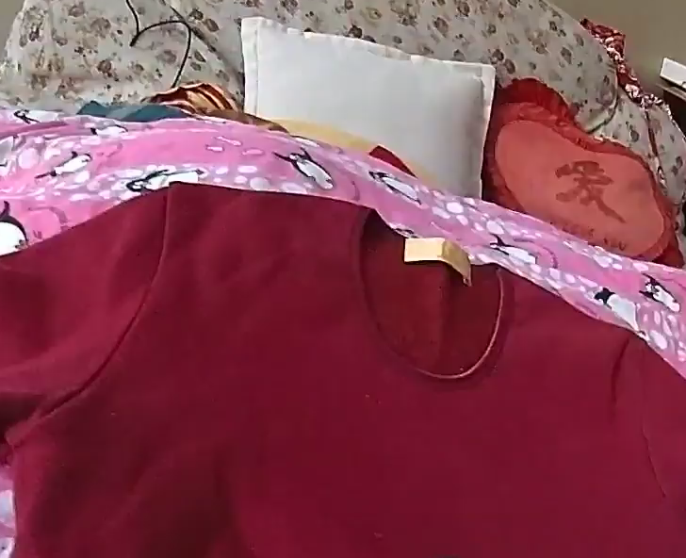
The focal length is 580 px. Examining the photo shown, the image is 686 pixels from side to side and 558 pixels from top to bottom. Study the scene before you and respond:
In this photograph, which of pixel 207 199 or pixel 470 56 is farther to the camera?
pixel 470 56

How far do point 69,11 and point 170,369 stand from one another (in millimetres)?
826

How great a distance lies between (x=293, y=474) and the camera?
0.800 ft

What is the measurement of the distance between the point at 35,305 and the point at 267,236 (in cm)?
13.0

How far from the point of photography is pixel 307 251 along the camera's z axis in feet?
1.070

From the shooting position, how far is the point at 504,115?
971 millimetres

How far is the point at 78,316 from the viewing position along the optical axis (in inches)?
10.56

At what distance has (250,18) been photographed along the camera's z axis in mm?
877

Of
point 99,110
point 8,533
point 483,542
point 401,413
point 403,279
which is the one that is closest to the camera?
point 8,533

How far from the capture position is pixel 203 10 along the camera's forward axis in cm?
87.4

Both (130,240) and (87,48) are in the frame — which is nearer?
(130,240)

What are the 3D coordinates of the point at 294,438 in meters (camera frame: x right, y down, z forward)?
(-0.021, 0.072, 0.258)

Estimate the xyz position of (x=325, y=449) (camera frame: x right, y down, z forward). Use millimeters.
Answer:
(-7, 77, 260)

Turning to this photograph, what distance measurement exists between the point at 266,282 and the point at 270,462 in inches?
4.01

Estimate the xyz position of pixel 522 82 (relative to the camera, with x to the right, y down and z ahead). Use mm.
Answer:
(340, -360, 982)

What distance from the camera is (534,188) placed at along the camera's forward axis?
0.916 meters

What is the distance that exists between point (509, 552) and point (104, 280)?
24.2 centimetres

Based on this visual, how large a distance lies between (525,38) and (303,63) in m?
0.441

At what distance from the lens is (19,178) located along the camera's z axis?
433 mm

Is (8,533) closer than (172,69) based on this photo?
Yes

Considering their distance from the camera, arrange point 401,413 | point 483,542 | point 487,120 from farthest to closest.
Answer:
point 487,120 → point 401,413 → point 483,542

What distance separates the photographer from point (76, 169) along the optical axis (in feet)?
1.312

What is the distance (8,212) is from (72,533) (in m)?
0.225
